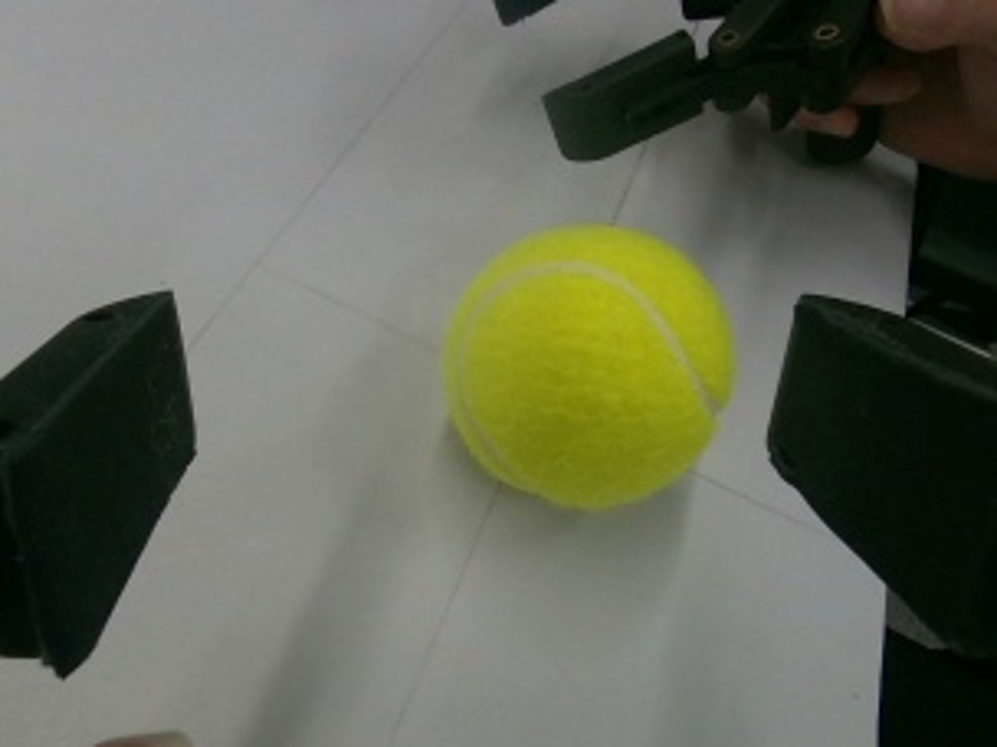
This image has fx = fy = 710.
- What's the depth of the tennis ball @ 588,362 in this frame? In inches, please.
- Depth: 5.6 inches.
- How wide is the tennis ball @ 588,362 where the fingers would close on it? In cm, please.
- Close to 6.1 centimeters.
